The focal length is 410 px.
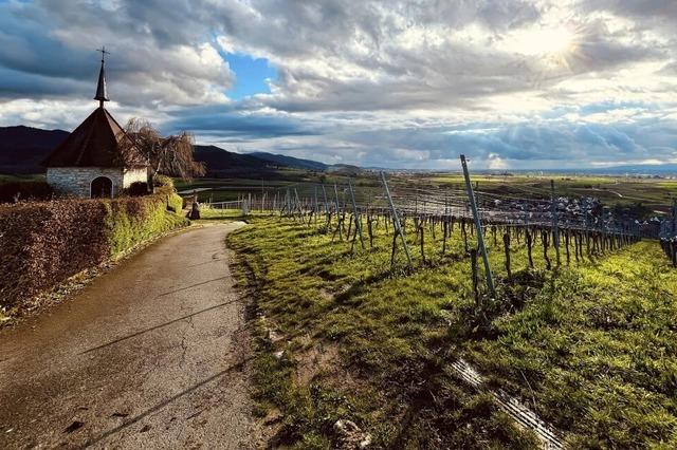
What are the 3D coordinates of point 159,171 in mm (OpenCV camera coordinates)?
(-23033, -6862, 52469)

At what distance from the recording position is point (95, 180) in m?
33.2

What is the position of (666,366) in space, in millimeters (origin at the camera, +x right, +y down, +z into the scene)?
(4800, 2064, 5969)

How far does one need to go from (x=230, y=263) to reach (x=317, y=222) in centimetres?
1239

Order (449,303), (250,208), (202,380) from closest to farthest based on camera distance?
(202,380) < (449,303) < (250,208)

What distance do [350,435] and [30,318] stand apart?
373 inches

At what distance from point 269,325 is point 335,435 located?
4.46 metres

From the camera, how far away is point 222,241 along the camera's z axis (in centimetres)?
2466

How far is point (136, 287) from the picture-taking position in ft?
45.0

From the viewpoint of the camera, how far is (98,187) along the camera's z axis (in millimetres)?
33469

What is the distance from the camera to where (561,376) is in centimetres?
588

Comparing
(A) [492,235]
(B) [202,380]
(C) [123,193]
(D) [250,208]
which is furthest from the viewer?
(D) [250,208]

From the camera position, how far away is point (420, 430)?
207 inches

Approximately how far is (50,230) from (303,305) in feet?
26.6

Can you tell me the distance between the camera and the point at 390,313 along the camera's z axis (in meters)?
9.03

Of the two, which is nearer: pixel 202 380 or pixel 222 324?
pixel 202 380

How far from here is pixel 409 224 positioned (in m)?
30.2

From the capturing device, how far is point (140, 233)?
22.3 meters

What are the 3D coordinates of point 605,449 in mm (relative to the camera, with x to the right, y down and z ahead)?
(2963, 2494, 4531)

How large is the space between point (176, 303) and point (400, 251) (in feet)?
25.5

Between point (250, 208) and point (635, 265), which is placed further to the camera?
point (250, 208)

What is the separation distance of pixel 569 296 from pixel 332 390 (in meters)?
5.95

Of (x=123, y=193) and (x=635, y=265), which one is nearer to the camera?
(x=635, y=265)
